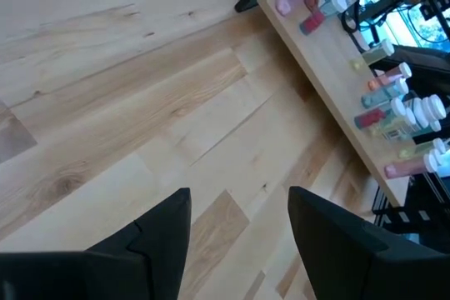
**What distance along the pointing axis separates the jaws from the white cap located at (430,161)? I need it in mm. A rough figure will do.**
256

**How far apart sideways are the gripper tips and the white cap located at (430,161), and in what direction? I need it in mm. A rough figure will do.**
right: 293

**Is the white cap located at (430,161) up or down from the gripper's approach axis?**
down

